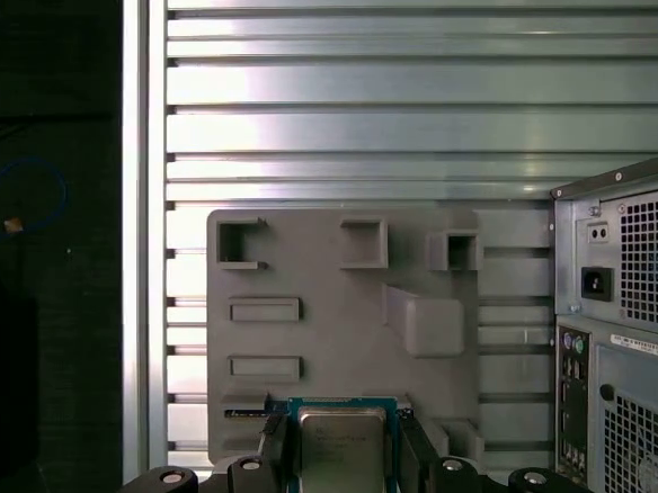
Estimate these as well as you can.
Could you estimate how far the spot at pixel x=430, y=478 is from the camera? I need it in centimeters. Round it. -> 10 cm
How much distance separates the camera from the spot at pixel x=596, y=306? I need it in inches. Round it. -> 13 in
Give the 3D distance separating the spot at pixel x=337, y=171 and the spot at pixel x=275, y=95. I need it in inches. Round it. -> 3 in
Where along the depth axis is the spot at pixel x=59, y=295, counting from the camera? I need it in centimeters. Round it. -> 119 cm
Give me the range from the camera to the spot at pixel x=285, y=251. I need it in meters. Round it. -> 0.36 m
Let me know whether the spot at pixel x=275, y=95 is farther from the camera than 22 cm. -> yes
